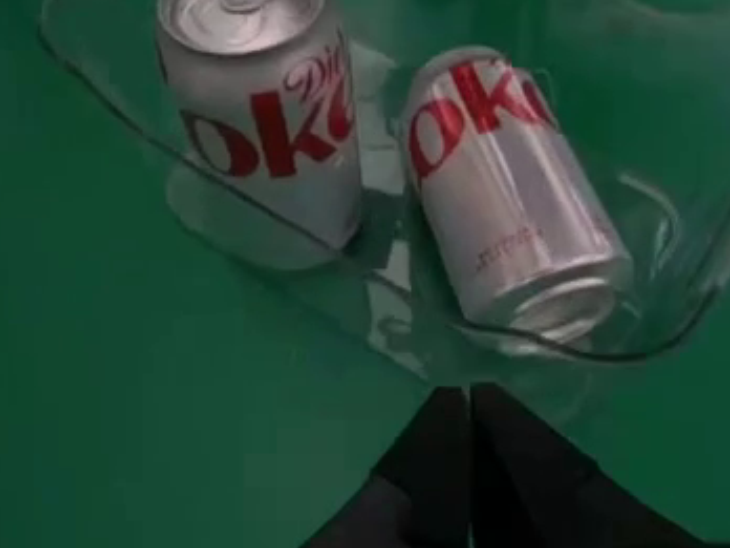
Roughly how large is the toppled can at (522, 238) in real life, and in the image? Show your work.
True size ≈ 13.2 cm
Opposite edges: (432, 58), (574, 342)
Size in the image = √((574 − 432)² + (342 − 58)²) = 318 px
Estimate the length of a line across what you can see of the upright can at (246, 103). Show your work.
True size ≈ 6.3 cm
Opposite edges: (181, 116), (352, 82)
Size in the image = √((352 − 181)² + (116 − 82)²) = 174 px
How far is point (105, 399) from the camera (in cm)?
29.1
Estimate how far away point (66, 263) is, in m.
0.324
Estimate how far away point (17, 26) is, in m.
0.404
